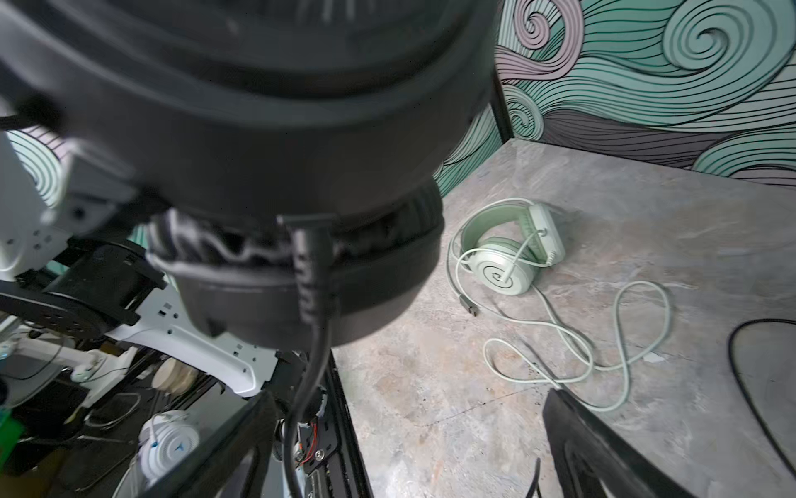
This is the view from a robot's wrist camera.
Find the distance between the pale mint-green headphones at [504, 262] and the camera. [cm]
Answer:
The pale mint-green headphones at [504, 262] sits about 44.0 cm away.
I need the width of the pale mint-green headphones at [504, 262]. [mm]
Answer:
Best guess: 157 mm.
